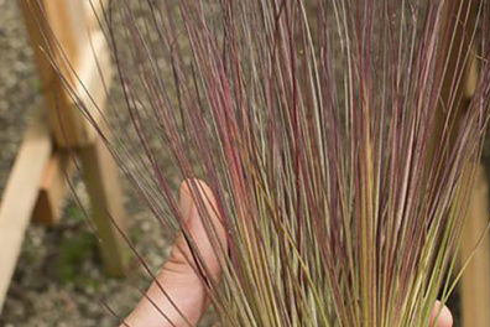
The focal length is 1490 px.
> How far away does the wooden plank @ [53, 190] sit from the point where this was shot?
183.2 cm
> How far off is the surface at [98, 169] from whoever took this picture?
179.0 cm
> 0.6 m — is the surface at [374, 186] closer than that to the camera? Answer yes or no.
No
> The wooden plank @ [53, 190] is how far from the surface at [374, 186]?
76.6 cm
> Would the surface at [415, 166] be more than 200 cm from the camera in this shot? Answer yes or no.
No
